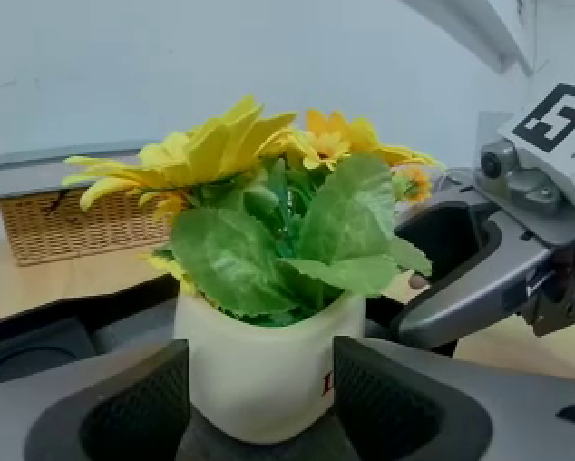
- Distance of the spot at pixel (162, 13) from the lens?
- 14.1 inches
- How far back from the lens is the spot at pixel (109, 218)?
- 12.5 inches
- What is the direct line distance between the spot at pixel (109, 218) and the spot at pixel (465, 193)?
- 15.4 inches
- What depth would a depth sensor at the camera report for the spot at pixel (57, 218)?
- 10.8 inches
